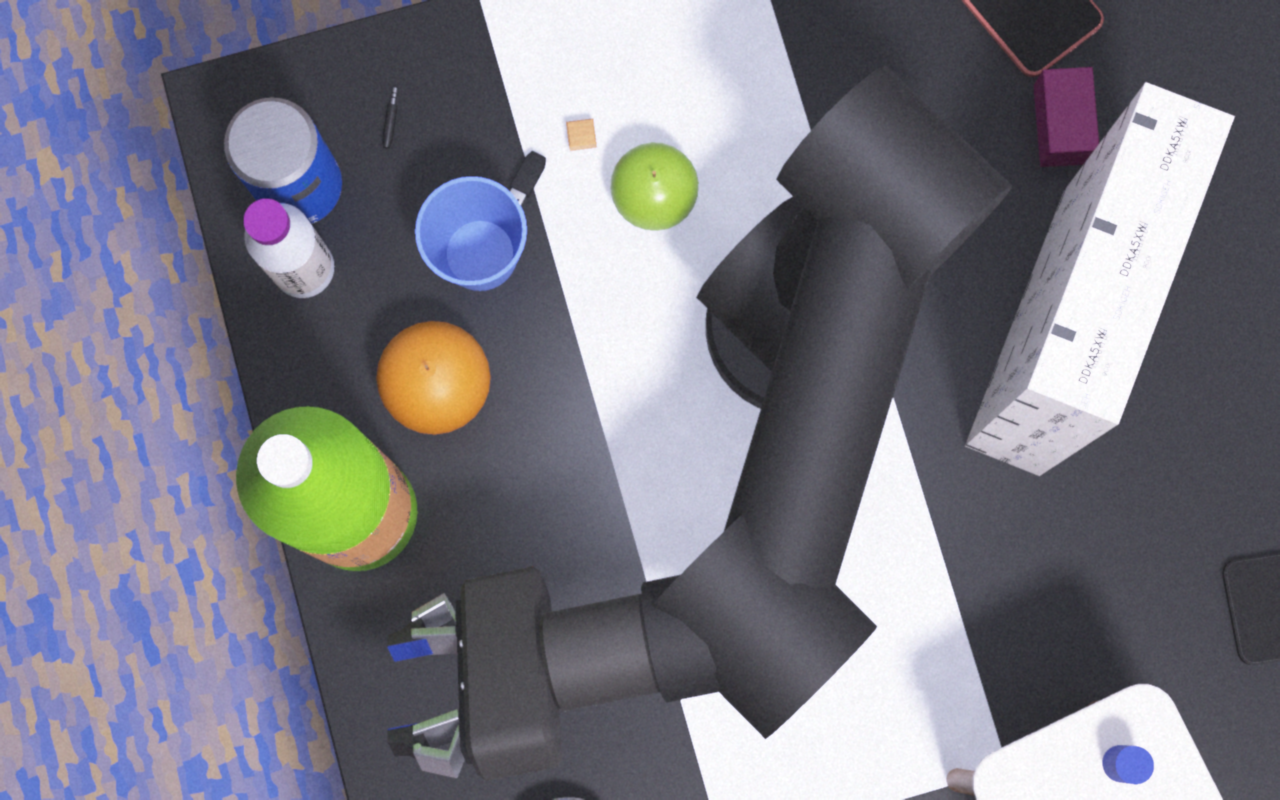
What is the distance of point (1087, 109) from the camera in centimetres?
154.8

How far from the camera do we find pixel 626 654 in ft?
4.326

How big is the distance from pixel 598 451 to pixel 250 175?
325 mm

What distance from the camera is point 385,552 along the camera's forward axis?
4.902 feet

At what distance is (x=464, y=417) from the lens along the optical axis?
1510 mm

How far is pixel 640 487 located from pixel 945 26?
42.7cm

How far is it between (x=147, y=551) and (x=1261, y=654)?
117.8 centimetres

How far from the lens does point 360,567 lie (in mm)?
1514

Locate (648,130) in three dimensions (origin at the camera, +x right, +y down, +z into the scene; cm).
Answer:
(0.7, -20.6, 159.2)

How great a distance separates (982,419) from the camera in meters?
1.497

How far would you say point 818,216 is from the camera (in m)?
1.330

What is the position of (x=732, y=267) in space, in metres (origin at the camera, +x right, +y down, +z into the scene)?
(0.063, -0.091, 1.428)

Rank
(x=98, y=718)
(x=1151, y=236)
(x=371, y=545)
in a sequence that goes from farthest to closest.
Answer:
1. (x=98, y=718)
2. (x=371, y=545)
3. (x=1151, y=236)

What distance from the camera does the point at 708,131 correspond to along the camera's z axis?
1.591 m

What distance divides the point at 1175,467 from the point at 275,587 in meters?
1.013

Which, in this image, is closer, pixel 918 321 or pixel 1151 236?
pixel 1151 236

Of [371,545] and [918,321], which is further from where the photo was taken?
[918,321]

